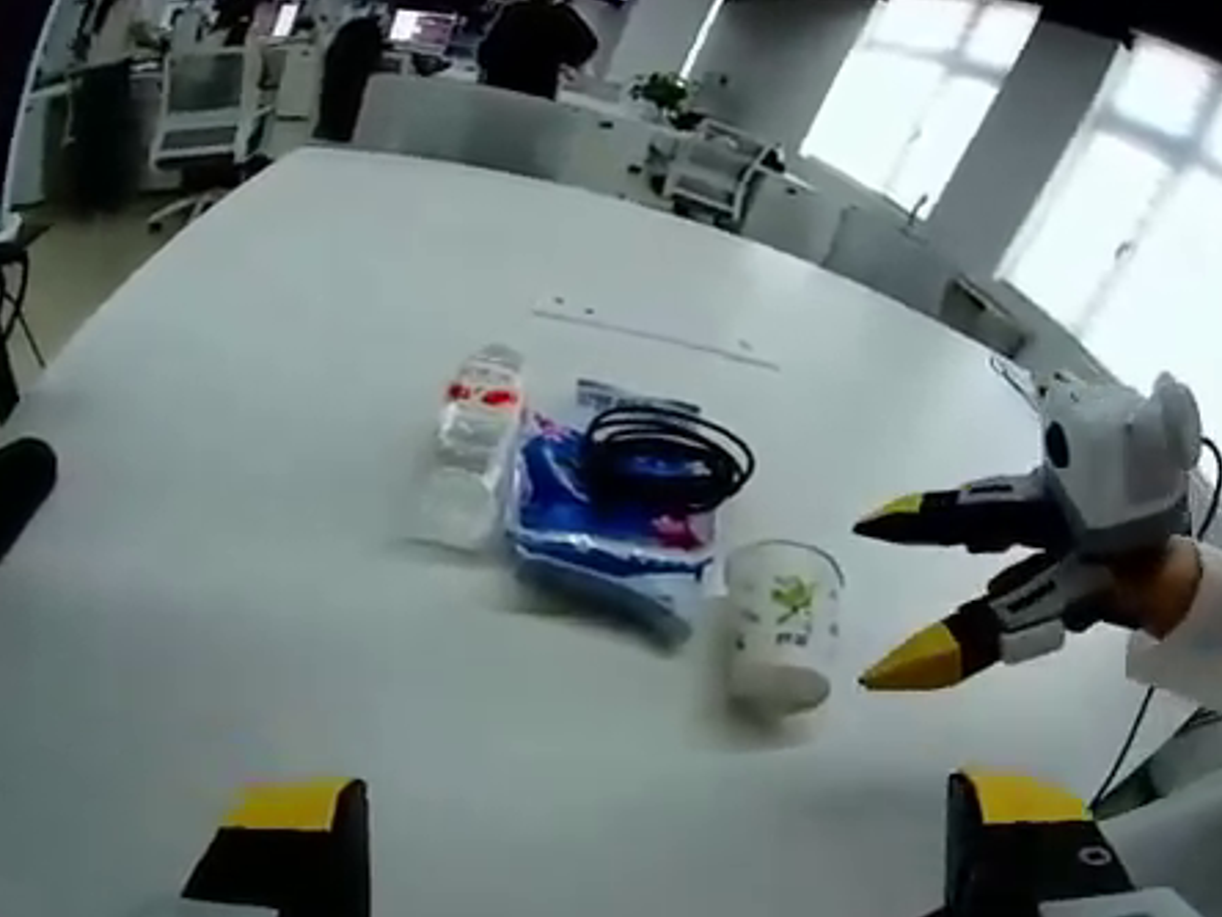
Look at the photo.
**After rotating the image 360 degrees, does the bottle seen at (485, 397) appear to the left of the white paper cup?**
Yes

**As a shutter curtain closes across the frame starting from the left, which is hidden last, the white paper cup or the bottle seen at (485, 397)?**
The white paper cup

